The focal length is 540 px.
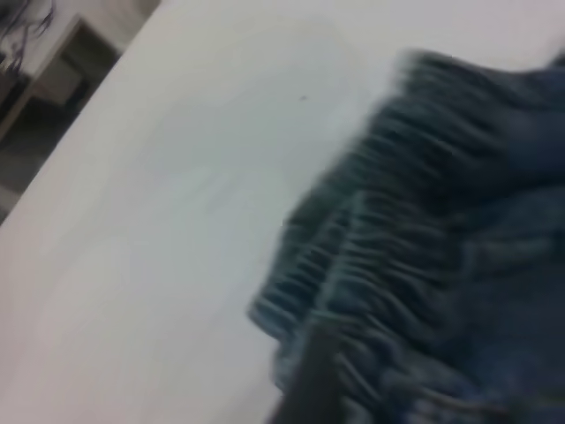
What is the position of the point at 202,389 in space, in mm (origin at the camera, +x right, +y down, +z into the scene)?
(-46, 107, 332)

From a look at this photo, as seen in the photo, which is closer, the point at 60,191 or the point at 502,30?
the point at 502,30

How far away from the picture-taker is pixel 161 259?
1.369 feet

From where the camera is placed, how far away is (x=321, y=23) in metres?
0.41

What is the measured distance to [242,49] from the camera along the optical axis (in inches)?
18.42

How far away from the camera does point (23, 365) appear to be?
479mm

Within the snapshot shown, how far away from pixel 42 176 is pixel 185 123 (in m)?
0.25

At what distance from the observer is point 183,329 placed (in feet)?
1.20

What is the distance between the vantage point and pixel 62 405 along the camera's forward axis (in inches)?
16.38

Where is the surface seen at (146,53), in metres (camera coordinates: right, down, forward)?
(-0.144, -0.178, 0.591)

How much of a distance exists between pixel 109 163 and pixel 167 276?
185 millimetres

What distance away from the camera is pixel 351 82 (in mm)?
361

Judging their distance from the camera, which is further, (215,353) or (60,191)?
(60,191)

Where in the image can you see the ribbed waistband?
(397, 222)

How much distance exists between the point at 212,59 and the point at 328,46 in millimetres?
143

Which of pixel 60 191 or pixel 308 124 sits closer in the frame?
pixel 308 124

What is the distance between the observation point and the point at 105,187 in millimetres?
522

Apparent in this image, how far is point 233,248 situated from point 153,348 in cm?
9.1
